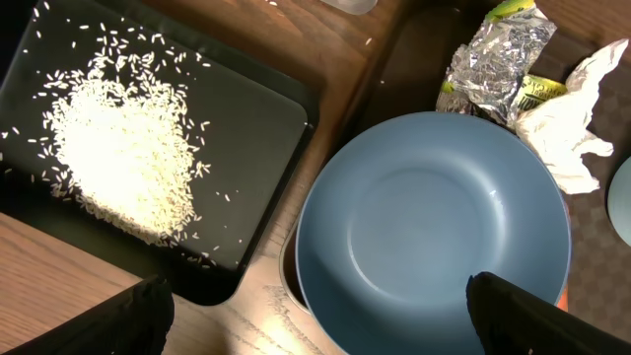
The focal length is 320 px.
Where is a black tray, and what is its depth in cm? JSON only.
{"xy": [257, 105], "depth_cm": 27.1}
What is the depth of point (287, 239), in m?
0.279
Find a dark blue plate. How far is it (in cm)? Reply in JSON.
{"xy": [435, 208], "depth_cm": 27.7}
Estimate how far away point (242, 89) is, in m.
0.270
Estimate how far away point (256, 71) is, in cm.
26.6
